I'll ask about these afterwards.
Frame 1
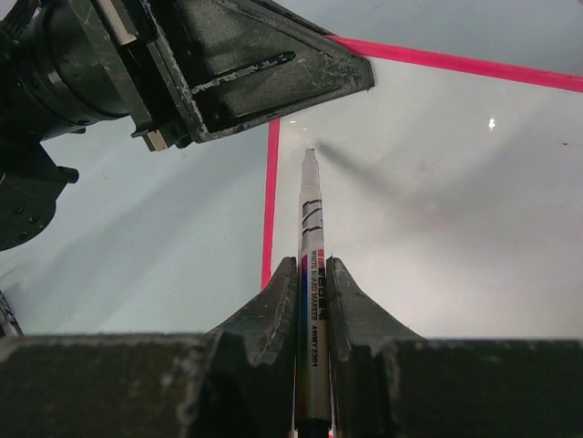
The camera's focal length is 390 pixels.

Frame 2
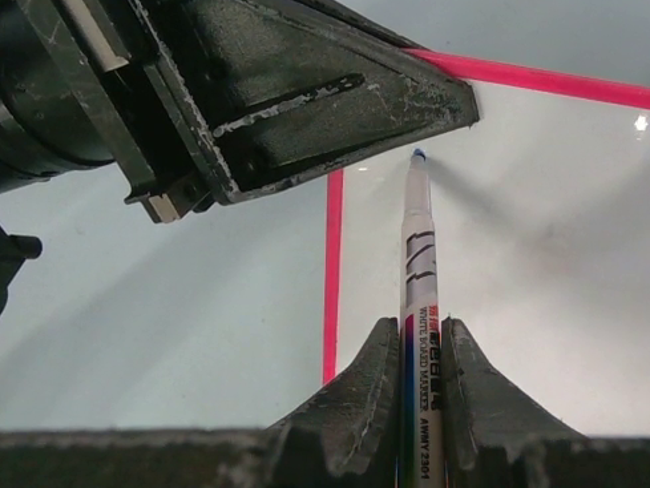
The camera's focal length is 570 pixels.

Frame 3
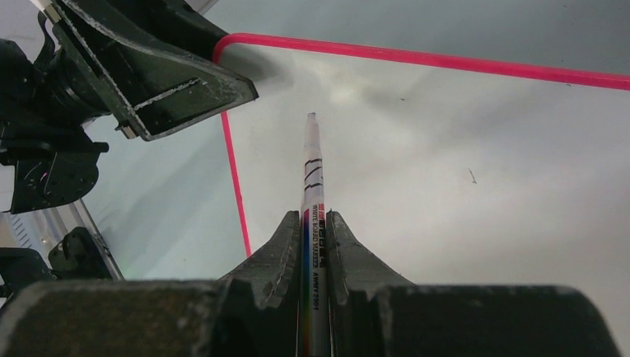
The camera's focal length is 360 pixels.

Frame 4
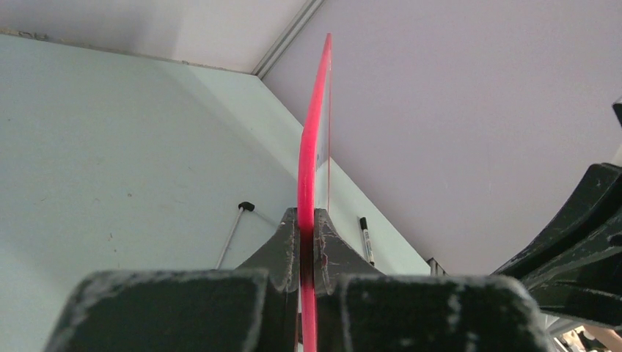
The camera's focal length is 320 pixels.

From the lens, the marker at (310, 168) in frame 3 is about 16.1 centimeters away.
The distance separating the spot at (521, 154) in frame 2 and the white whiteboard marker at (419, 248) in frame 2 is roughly 5.3 centimeters.
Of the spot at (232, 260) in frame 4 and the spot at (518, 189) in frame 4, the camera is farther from the spot at (518, 189) in frame 4.
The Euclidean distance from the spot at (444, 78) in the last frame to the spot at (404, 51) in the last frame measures 11.9 centimeters.
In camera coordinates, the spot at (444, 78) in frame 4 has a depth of 76.4 centimeters.
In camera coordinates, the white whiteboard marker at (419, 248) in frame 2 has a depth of 15.2 centimeters.
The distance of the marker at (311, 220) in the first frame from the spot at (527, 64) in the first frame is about 41.0 centimeters.
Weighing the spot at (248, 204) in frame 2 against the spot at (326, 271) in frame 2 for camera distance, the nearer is the spot at (326, 271) in frame 2.
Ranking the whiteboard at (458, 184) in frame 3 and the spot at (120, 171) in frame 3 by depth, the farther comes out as the spot at (120, 171) in frame 3.
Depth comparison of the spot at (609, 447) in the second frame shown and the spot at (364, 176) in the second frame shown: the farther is the spot at (364, 176) in the second frame shown.
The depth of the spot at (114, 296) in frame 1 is 40.8 centimeters.
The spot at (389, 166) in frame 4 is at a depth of 85.1 centimeters.
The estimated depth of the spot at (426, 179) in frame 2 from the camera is 17.7 centimeters.
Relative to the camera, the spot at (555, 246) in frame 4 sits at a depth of 21.9 centimeters.
